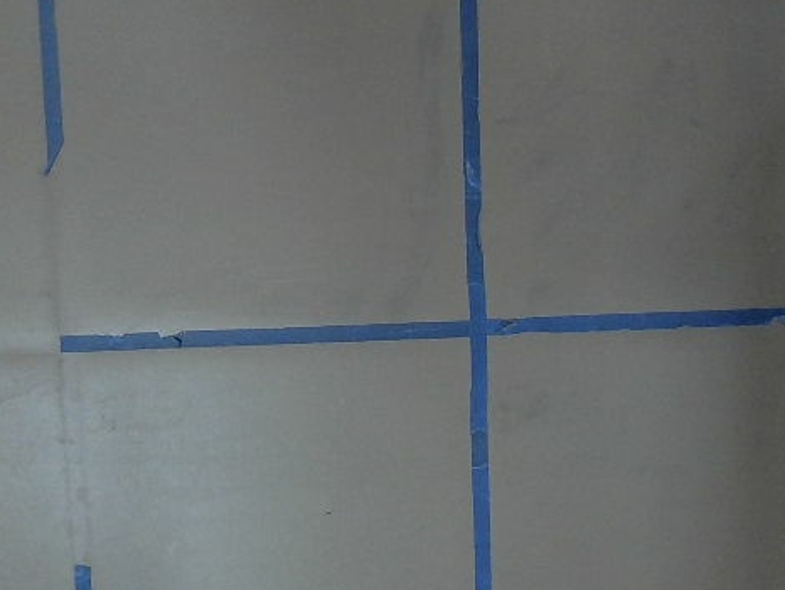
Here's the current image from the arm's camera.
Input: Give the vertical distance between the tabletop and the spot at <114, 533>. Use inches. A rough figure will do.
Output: 0 in
